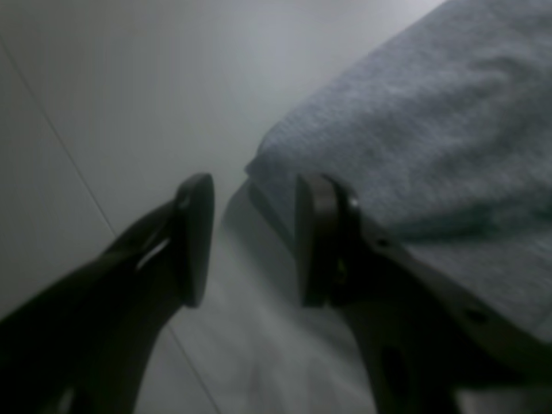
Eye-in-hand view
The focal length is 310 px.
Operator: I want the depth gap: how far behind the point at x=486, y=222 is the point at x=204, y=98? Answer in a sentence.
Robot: The depth of the point at x=204, y=98 exceeds that of the point at x=486, y=222 by 4.3 centimetres.
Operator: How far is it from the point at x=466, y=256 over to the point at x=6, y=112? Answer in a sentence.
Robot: The vector from the point at x=466, y=256 to the point at x=6, y=112 has a length of 34.4 centimetres.
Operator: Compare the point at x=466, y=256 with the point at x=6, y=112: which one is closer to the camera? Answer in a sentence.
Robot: For the point at x=466, y=256 versus the point at x=6, y=112, closer to the camera is the point at x=466, y=256.
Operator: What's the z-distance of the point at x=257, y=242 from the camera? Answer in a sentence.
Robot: The point at x=257, y=242 sits 20.6 centimetres from the camera.
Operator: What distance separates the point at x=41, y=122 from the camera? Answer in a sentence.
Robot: In this image, the depth of the point at x=41, y=122 is roughly 23.3 centimetres.
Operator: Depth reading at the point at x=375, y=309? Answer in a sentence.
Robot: Looking through the camera, the point at x=375, y=309 is about 8.0 centimetres away.
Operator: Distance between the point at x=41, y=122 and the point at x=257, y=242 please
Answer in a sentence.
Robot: The distance of the point at x=41, y=122 from the point at x=257, y=242 is about 19.3 centimetres.
